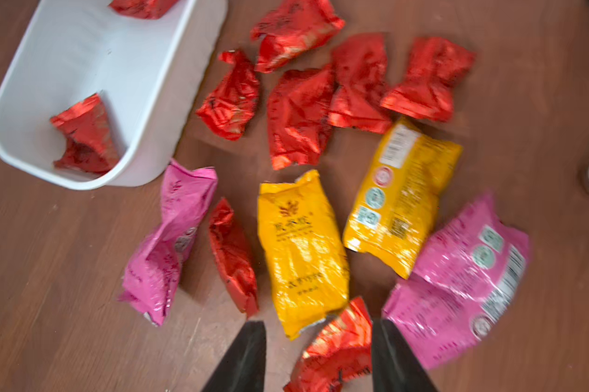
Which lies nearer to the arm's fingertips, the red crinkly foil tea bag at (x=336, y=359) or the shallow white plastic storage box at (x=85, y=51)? The red crinkly foil tea bag.
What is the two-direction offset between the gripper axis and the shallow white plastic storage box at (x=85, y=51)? Left 10.3 inches / up 1.5 inches.
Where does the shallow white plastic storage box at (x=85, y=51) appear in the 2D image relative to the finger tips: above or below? Above.
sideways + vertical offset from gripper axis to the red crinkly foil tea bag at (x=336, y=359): Right 0.3 inches / down 5.0 inches.
